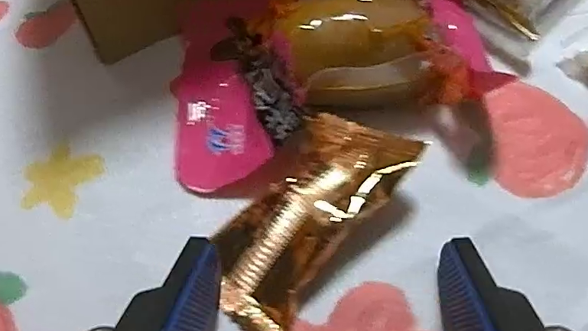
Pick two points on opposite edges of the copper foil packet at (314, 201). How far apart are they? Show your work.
Real span ≈ 6.4 cm
Opposite edges: (229, 316), (369, 128)
Span in pixels = √((369 − 229)² + (316 − 128)²) = 234 px
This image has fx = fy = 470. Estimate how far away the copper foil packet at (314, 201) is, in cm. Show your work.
Distance = focal length × real span ÷ span in pixels = 470 × 6.4 ÷ 234 = 12.9 cm
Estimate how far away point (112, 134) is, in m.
0.15
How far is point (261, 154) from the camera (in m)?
0.14
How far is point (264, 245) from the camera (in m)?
0.12
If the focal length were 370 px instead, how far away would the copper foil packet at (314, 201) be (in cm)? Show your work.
Distance = focal length × real span ÷ span in pixels = 370 × 6.4 ÷ 234 = 10.1 cm
